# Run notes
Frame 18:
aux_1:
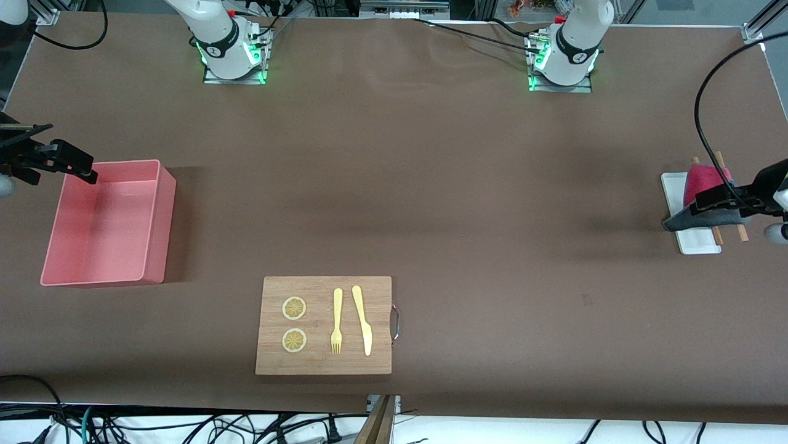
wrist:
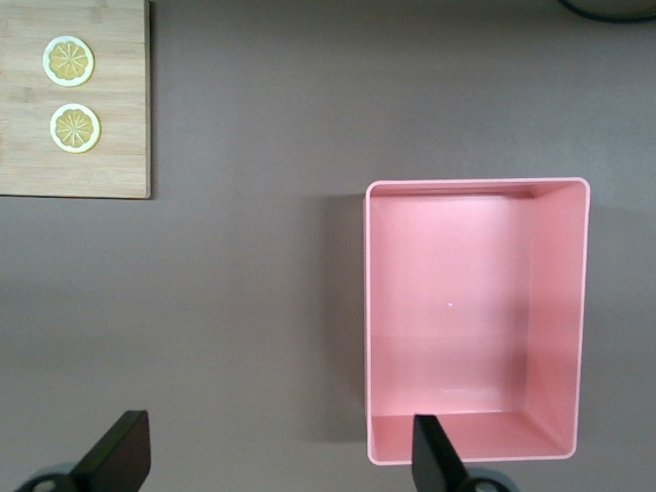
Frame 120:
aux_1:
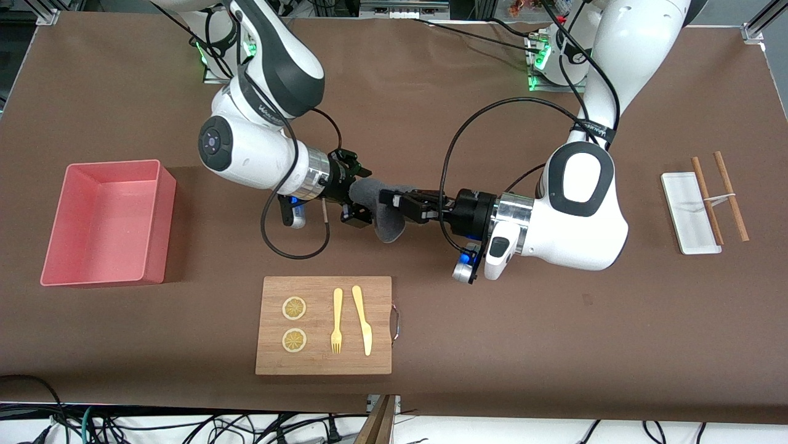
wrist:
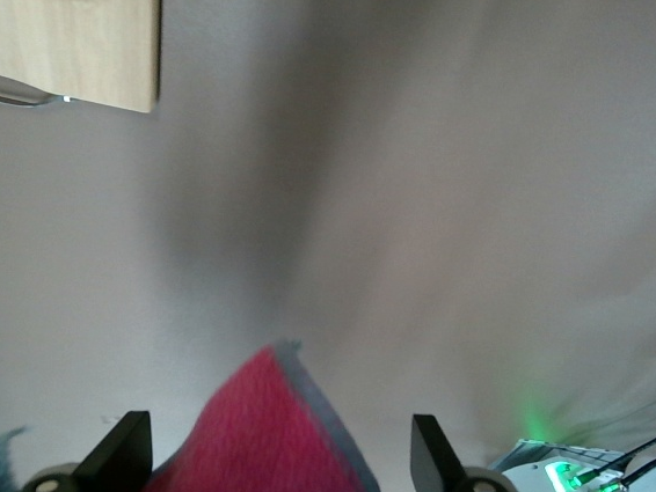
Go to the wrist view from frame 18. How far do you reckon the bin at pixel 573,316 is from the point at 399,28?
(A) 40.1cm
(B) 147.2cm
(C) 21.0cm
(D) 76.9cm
(A) 40.1cm
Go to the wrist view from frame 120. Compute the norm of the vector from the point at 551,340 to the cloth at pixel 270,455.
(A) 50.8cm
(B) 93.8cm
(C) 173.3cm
(A) 50.8cm
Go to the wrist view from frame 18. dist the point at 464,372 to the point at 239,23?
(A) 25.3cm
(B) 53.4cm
(B) 53.4cm
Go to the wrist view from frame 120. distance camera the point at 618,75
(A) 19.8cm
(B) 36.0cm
(B) 36.0cm
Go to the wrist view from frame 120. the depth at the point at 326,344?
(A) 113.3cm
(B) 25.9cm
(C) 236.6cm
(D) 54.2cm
(D) 54.2cm
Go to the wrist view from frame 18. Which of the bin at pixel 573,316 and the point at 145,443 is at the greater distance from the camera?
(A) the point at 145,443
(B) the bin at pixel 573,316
(B) the bin at pixel 573,316
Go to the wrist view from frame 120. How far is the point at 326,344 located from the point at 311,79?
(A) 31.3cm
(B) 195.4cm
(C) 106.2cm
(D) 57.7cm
(A) 31.3cm
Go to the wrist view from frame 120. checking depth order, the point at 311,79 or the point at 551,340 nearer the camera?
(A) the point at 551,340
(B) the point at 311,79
(B) the point at 311,79
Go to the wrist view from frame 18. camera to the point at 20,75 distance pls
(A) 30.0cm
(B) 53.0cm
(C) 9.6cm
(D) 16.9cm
(B) 53.0cm
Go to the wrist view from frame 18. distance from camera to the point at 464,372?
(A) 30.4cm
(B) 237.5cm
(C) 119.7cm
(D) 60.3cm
(D) 60.3cm
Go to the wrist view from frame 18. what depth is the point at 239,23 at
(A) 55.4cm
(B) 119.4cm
(A) 55.4cm
